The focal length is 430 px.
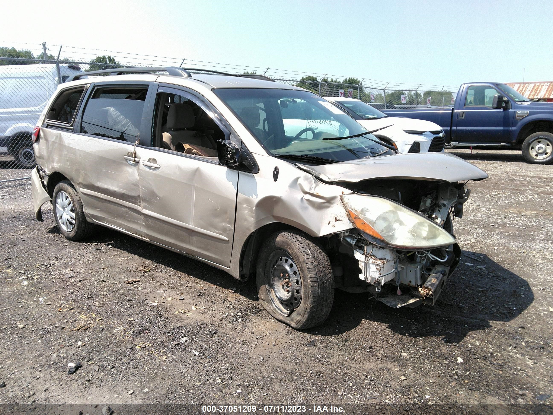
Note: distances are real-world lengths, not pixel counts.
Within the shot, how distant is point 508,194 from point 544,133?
15.3 feet

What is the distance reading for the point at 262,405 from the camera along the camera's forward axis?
8.63 ft

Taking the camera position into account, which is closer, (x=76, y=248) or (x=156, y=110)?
(x=156, y=110)

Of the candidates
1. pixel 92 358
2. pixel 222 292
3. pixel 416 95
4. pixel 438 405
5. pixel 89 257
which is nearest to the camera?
pixel 438 405

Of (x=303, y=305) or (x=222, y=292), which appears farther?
(x=222, y=292)

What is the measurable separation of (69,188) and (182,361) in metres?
3.13

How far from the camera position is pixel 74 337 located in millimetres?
3352

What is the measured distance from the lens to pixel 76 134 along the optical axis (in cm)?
495

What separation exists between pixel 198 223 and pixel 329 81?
14.9 meters

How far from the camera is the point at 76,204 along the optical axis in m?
5.13

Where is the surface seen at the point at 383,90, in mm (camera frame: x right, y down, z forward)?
(5041, -5504, 20438)

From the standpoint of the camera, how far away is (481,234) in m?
5.79

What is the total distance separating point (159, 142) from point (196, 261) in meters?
1.46

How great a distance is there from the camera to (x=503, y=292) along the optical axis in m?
4.12

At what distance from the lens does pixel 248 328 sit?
3.51 metres

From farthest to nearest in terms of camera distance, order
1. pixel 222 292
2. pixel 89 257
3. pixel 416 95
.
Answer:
pixel 416 95 → pixel 89 257 → pixel 222 292

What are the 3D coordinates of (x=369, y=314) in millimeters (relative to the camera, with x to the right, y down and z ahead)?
(794, 918, 3709)

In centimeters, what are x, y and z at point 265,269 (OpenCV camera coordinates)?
(-10, 52, 361)

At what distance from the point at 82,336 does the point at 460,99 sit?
12032 mm

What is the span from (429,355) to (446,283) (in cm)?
126

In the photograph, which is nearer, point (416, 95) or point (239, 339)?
point (239, 339)

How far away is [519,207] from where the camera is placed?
7.14 metres

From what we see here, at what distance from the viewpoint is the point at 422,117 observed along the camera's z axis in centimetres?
1301
